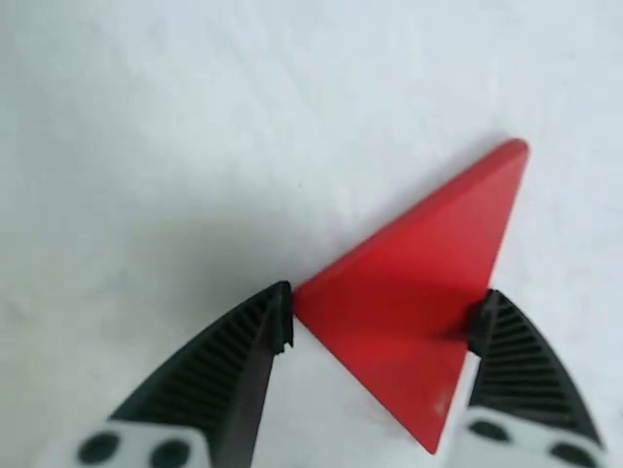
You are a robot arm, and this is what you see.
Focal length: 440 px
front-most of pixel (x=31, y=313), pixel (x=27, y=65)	pixel (x=27, y=65)
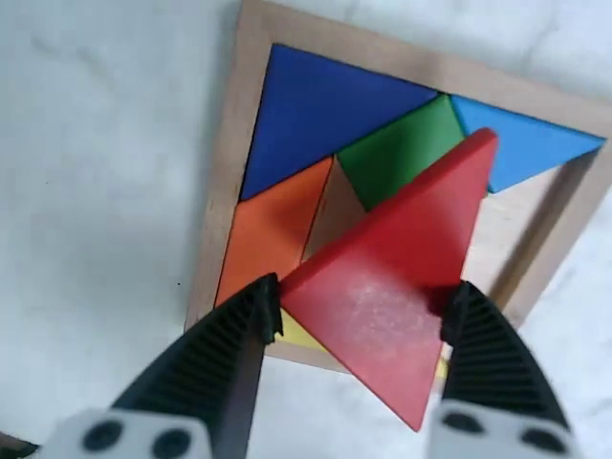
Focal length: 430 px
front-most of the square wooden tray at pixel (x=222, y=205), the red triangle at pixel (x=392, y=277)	red triangle
